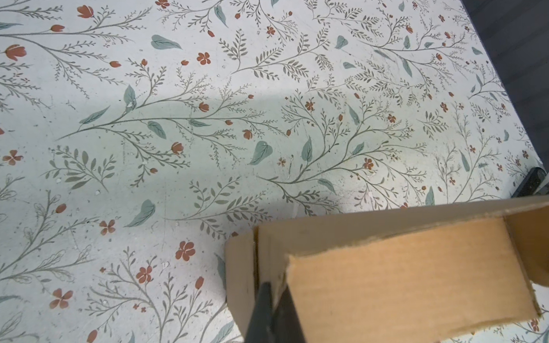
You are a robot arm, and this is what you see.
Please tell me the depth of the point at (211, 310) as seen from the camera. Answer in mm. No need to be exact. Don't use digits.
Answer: two hundred forty-one millimetres
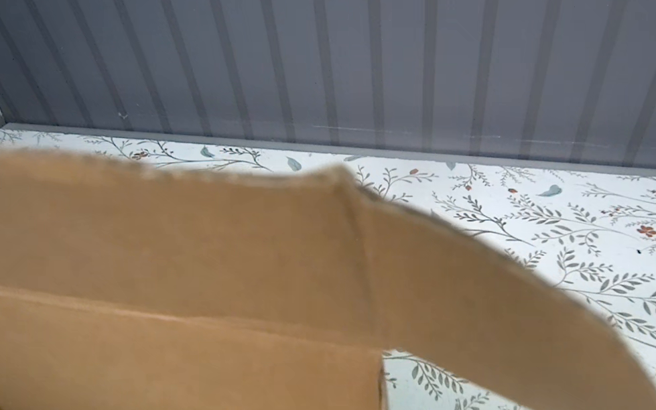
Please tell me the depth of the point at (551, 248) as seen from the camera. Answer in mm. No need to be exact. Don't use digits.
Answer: three hundred seventy-nine millimetres
